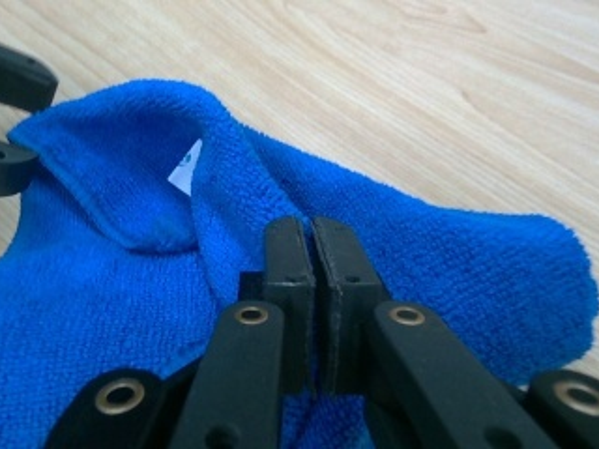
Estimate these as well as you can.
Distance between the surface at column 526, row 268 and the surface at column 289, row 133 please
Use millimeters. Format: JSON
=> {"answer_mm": 120}
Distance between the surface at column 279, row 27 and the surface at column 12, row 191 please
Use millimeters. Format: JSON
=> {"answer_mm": 164}
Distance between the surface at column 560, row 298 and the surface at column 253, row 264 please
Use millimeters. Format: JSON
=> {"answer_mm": 72}
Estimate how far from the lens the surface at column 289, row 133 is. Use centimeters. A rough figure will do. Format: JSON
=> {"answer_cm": 19}
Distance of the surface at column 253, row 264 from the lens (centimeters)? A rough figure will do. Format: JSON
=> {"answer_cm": 11}
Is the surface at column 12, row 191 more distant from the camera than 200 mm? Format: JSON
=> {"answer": false}
